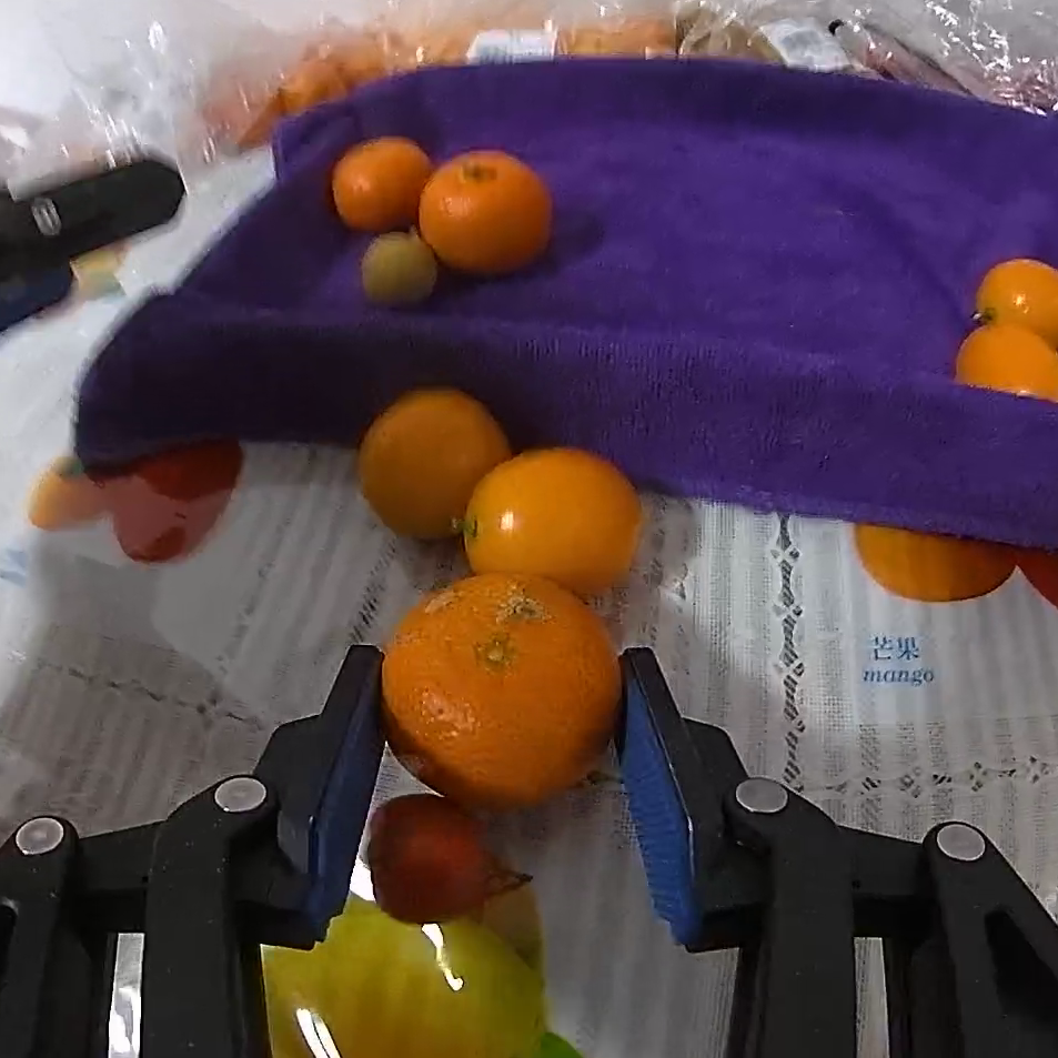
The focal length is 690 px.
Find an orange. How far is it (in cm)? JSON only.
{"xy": [502, 685], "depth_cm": 9.8}
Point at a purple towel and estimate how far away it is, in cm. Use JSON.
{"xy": [743, 314], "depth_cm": 18.5}
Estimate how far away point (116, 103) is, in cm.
30.4
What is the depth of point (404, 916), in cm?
9.6
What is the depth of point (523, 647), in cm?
10.2
